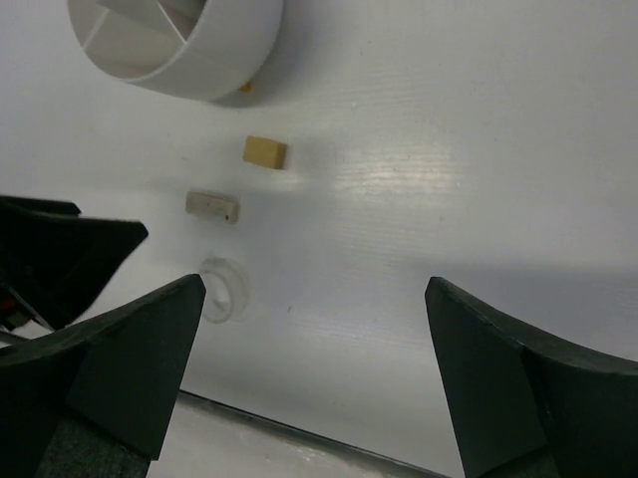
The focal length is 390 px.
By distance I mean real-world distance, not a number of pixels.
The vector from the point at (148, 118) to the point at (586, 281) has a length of 40.4 centimetres.
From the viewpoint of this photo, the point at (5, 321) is 20.6 centimetres away.
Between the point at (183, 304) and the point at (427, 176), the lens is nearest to the point at (183, 304).
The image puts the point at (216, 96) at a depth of 31.8 centimetres.
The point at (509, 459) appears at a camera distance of 8.2 centimetres.
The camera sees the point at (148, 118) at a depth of 39.3 centimetres.
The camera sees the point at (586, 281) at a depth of 24.5 centimetres.
